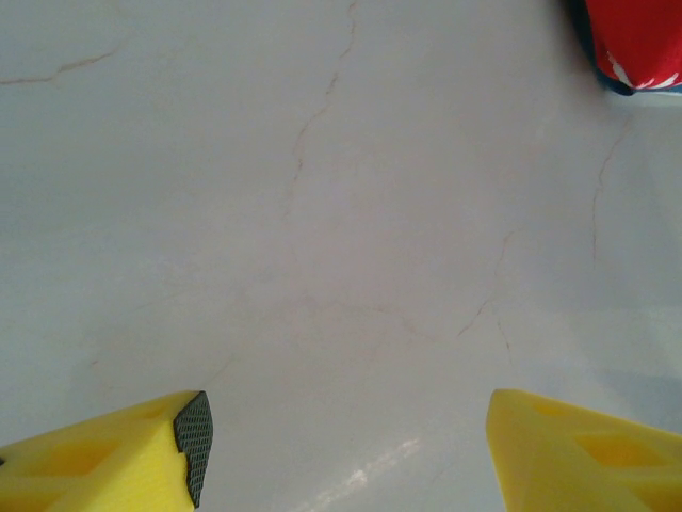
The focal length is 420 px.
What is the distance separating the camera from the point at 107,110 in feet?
0.66

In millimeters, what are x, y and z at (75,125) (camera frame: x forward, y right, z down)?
(193, -124, -60)

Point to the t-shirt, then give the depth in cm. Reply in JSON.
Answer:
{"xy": [639, 43], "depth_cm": 31.8}

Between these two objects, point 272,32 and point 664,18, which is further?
point 664,18

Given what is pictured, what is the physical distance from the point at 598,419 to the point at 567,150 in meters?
0.34

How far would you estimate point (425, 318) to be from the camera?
26.4cm

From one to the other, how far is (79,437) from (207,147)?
0.17 meters

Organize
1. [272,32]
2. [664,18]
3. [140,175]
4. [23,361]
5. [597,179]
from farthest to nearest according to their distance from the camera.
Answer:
[597,179], [664,18], [272,32], [140,175], [23,361]

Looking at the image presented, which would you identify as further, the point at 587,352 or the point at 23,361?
the point at 587,352

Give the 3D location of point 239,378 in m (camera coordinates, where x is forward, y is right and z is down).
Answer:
(0.209, -0.051, 0.061)

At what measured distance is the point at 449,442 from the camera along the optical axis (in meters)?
0.26

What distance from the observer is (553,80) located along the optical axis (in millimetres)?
361

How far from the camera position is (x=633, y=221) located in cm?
38.3

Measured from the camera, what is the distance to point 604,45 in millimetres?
336

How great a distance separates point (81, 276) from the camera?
0.18 meters

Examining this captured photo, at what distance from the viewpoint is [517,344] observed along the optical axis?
0.972 feet

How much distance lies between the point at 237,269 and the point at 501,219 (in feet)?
0.64

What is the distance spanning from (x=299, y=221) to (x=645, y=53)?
0.30m
